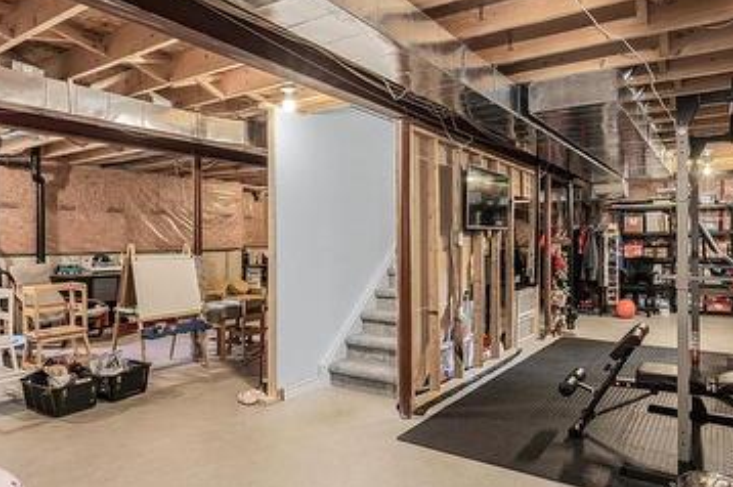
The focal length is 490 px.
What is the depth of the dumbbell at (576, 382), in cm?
333.7
